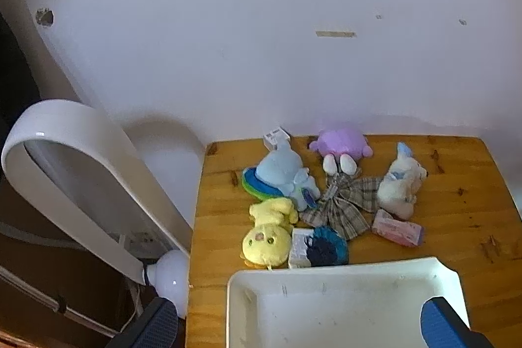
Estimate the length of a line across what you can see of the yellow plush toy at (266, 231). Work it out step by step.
Actual span ≈ 5.6 cm
Opposite edges: (252, 228), (290, 236)
Span in the image = √((290 - 252)² + (236 - 228)²) = 39 px
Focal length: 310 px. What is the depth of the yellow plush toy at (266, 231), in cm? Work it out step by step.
Depth = focal length · actual span / span in the image = 310 · 5.6 / 39 = 44.5 cm
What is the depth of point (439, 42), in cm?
37.4
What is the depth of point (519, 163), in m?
0.58
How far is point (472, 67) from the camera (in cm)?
40.2
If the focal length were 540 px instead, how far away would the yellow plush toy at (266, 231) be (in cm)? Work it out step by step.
Depth = focal length · actual span / span in the image = 540 · 5.6 / 39 = 77.5 cm
